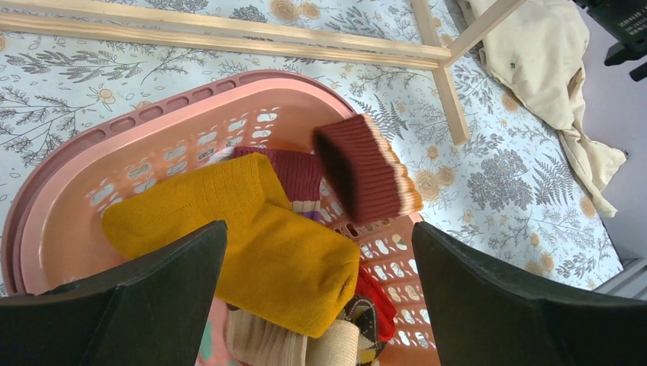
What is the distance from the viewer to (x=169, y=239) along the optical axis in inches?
7.65

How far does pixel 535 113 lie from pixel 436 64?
0.797 feet

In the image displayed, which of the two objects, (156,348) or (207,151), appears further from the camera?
(207,151)

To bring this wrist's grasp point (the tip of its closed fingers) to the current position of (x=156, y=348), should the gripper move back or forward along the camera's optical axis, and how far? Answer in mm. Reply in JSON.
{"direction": "back", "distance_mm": 62}

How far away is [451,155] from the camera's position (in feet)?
1.619

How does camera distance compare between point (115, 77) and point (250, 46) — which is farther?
point (250, 46)

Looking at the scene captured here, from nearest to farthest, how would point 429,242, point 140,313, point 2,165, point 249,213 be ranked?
point 140,313 < point 429,242 < point 249,213 < point 2,165

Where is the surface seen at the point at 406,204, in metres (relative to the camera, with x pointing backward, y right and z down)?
(-0.211, 0.052, 0.012)

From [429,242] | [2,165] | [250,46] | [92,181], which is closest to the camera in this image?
[429,242]

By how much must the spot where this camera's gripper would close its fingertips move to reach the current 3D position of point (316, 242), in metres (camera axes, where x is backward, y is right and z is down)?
(-0.091, -0.004, 0.022)

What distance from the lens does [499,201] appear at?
19.89 inches

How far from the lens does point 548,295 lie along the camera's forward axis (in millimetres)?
67

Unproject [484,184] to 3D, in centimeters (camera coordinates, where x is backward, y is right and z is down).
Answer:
(-50.4, 24.5, -0.3)

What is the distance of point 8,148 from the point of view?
283mm

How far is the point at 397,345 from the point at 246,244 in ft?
0.597

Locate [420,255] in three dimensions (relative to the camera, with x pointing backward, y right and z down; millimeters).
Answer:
(-139, 40, 29)

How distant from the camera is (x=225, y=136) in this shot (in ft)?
0.728

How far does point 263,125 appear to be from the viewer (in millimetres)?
238

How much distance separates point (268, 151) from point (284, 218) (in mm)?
51

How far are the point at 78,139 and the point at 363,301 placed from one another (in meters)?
0.188

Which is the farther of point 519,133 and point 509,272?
point 519,133

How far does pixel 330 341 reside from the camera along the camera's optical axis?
0.202 meters

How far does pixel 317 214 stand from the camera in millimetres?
266

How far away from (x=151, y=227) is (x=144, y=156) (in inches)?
1.61

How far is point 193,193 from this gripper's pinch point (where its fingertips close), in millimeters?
90

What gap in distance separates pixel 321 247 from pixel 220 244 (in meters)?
0.110

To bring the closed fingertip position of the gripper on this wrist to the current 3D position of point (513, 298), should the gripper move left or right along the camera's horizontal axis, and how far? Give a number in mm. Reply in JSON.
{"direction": "right", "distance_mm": 43}
